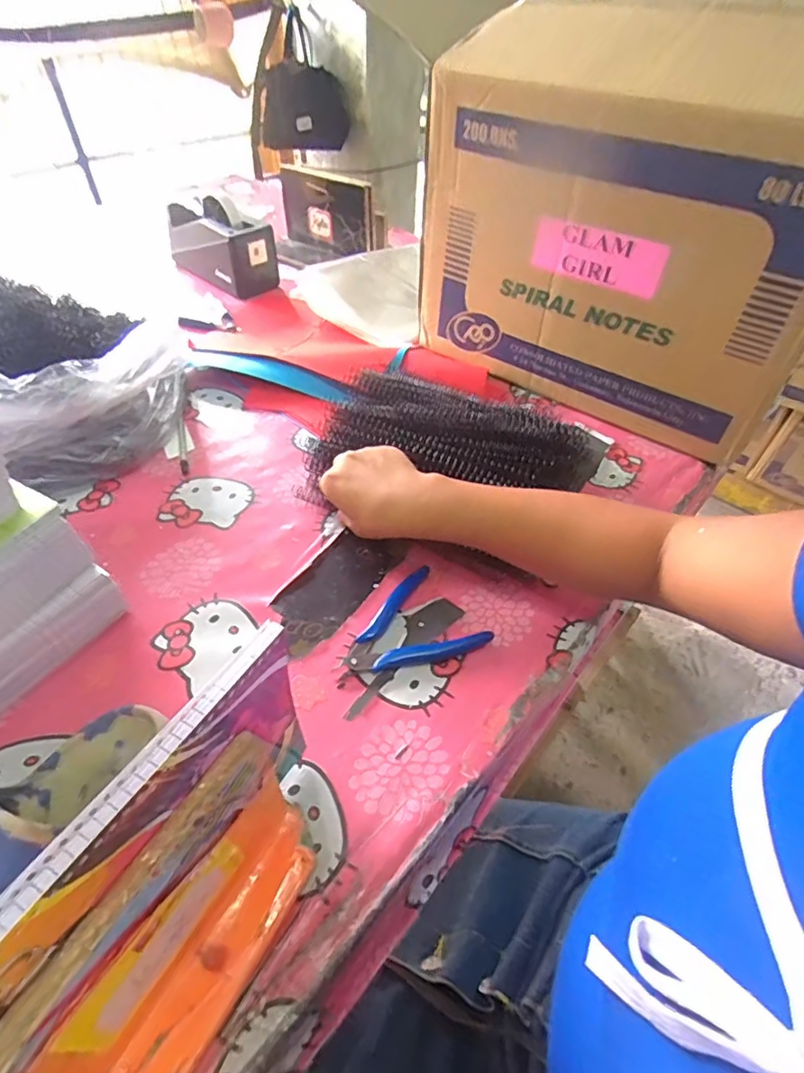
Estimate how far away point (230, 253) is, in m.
0.818
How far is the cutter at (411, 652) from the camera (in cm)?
43.7
